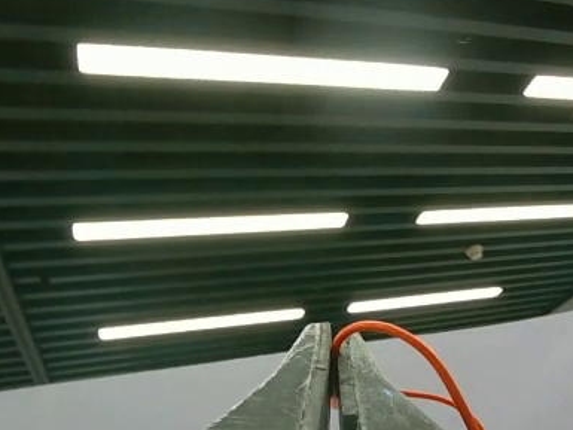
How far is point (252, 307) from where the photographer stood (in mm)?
2814

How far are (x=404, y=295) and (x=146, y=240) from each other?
1487mm

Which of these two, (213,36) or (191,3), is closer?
(191,3)

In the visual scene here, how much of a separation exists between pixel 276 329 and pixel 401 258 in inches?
29.47

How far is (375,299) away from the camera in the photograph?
10.090 feet

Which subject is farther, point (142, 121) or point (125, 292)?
point (125, 292)

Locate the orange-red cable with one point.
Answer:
[420,348]

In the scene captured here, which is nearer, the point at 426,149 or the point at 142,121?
the point at 142,121

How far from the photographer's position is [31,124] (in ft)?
5.709

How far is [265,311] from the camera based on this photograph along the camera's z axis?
2851mm

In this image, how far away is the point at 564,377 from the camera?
812mm

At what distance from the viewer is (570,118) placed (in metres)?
2.320

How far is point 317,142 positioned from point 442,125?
478 millimetres

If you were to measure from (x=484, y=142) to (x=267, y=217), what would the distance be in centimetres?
91.9

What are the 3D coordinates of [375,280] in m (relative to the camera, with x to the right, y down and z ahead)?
(0.456, 0.334, 2.932)

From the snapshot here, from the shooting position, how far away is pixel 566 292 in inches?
145.15

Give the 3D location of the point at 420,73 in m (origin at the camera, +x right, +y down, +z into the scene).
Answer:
(0.429, -0.448, 1.872)

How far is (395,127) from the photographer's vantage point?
2.108m
